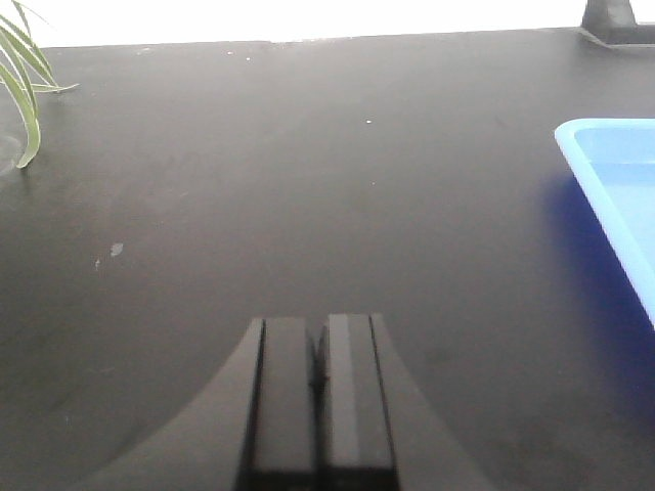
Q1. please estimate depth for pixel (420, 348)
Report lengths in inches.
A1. I'd say 10.8 inches.

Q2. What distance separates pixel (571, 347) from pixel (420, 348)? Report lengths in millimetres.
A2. My estimate is 80 millimetres.

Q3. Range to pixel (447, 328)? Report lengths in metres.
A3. 0.285 metres or so.

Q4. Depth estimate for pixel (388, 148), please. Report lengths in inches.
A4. 18.2 inches from the camera.

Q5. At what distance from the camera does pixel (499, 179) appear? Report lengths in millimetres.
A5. Depth: 409 millimetres.

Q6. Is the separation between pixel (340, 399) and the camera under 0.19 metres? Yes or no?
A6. Yes

